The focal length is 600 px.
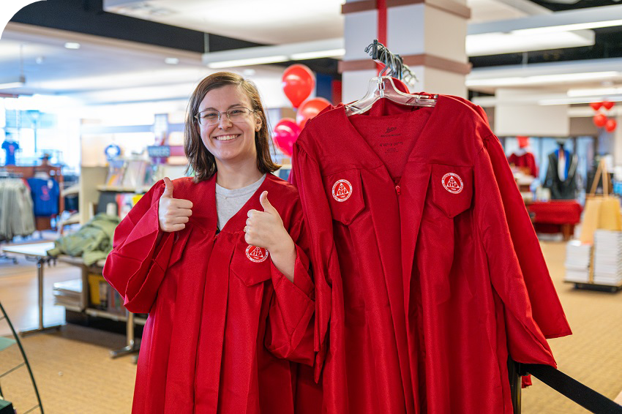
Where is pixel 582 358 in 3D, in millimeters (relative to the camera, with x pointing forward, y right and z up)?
(4984, 2260, -1263)

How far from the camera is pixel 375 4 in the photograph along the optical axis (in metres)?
4.25

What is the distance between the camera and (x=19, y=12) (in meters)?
7.61

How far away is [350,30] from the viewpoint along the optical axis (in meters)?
4.35

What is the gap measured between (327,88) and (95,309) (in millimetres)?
8842

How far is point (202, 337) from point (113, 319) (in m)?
4.34

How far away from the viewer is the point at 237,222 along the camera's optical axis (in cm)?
178

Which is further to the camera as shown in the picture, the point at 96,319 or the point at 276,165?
the point at 96,319

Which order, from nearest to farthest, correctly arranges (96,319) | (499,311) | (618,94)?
(499,311)
(96,319)
(618,94)

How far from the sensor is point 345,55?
4.41 meters

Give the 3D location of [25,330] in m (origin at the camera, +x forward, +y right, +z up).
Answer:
(5.66, -2.70, -1.16)

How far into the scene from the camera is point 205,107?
1.79 meters

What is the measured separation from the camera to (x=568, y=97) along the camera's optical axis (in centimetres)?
1273

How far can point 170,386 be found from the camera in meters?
1.73

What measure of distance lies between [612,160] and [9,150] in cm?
1898

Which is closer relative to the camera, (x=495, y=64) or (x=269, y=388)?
(x=269, y=388)

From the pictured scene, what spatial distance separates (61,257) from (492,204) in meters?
4.67

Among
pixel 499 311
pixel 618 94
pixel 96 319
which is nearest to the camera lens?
pixel 499 311

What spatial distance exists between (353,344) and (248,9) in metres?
7.25

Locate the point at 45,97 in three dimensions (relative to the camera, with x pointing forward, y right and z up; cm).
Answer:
(1780, -788, 325)

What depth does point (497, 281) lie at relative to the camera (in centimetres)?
162

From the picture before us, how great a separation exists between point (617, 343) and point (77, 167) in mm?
18016

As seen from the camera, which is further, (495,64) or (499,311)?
(495,64)
